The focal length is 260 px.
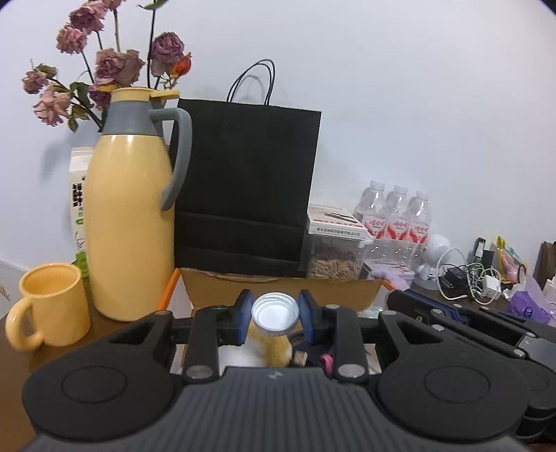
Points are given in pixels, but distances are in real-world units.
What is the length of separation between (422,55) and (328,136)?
35.7cm

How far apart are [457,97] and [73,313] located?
90.0 cm

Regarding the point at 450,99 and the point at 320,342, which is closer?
the point at 320,342

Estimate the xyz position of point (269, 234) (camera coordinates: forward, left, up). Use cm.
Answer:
(44.9, 1.3, -0.3)

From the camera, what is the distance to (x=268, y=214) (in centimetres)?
44.2

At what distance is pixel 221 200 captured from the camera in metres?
0.438

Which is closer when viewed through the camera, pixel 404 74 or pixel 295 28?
pixel 295 28

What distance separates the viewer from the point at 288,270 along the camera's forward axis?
463mm

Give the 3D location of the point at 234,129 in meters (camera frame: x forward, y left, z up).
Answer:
(0.412, 0.072, 0.174)

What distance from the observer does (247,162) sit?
0.424 meters

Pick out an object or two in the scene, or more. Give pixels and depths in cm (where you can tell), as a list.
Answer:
- silver screw lid (275, 315): 12.9 cm
- open cardboard box (279, 287)
- yellow thermos jug (129, 223): 27.8 cm
- seed container (335, 257): 45.8 cm
- black paper bag (247, 188): 43.3 cm

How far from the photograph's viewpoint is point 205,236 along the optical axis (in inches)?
17.70

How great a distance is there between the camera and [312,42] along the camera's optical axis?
17.90 inches

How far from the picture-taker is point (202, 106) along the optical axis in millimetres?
400

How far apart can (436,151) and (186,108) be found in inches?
22.60

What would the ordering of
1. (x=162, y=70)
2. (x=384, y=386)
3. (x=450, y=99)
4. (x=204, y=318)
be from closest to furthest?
1. (x=384, y=386)
2. (x=204, y=318)
3. (x=162, y=70)
4. (x=450, y=99)

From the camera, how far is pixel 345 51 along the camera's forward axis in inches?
18.25

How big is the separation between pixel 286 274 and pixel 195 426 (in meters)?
0.428
